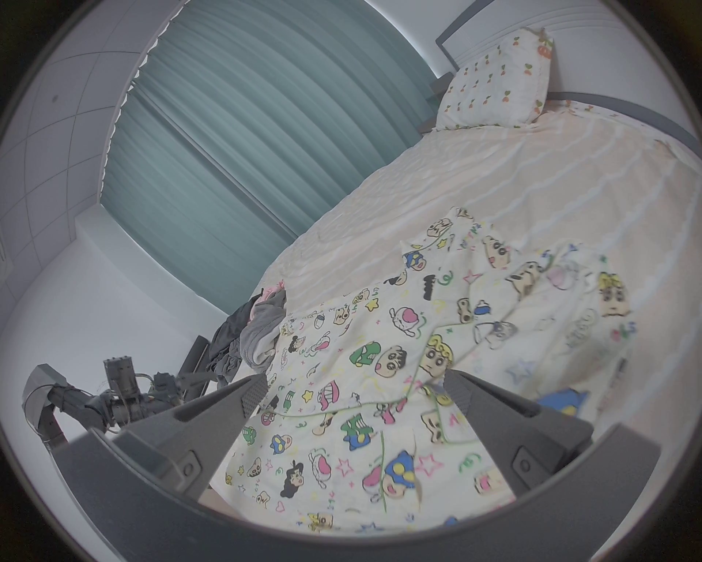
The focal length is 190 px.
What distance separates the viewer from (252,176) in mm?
1319

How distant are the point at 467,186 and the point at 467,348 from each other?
0.356 meters

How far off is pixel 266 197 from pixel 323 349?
1.518m

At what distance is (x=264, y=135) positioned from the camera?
113.0cm

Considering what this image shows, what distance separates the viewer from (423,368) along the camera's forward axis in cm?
18.4

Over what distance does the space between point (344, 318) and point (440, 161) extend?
0.584m

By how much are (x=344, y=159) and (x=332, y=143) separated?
0.148 metres

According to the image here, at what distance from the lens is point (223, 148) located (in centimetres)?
114.4

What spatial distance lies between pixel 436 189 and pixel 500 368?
17.17 inches

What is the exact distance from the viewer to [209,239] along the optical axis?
1.670 m

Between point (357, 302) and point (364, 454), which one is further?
point (357, 302)

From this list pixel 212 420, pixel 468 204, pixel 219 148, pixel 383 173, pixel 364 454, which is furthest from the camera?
pixel 219 148

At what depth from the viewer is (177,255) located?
5.719 feet

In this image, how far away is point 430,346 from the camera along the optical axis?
0.630 ft

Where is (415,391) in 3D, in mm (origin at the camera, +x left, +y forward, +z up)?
(-70, 180, -118)

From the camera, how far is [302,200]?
147.1 cm

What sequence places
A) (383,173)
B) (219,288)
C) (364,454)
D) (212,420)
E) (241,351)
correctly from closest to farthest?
(212,420) < (364,454) < (241,351) < (383,173) < (219,288)

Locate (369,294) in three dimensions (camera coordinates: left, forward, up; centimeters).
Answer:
(-3.5, 34.9, -2.5)

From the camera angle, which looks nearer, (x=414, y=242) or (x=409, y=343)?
(x=409, y=343)

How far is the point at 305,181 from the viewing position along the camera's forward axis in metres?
1.371

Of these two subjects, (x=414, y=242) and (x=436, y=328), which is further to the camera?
(x=414, y=242)

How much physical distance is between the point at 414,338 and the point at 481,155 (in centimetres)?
49.5

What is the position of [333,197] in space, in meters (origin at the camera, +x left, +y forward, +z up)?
(0.137, 1.454, 0.681)
